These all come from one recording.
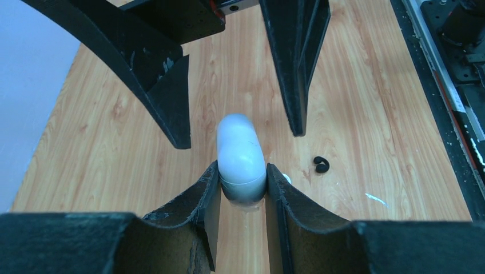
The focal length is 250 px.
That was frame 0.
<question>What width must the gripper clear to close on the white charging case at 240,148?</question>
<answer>2.3 centimeters.</answer>
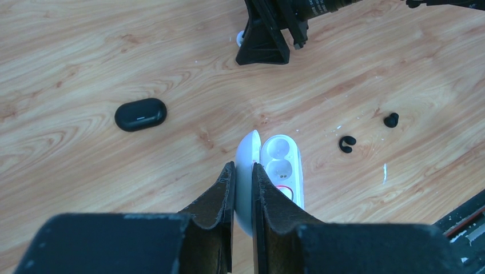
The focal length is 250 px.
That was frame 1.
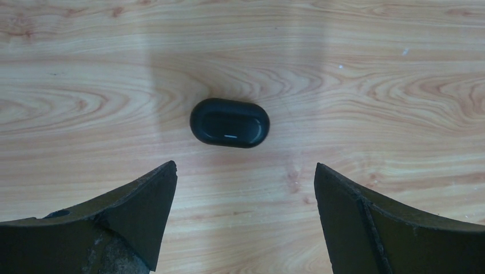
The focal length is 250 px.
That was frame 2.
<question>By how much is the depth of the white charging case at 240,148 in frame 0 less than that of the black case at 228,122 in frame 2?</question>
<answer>7.6 centimeters.</answer>
